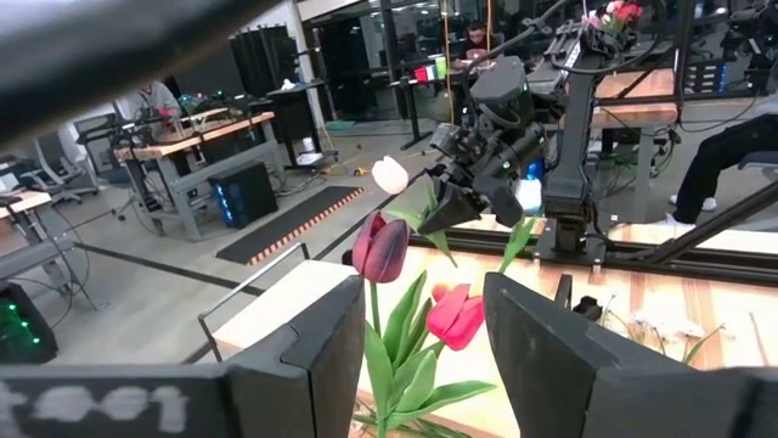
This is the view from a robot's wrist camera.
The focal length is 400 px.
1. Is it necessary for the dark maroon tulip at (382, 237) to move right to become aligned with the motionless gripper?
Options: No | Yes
Yes
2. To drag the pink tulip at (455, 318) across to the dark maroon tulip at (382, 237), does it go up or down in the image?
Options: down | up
up
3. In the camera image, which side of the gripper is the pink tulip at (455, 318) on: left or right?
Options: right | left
right
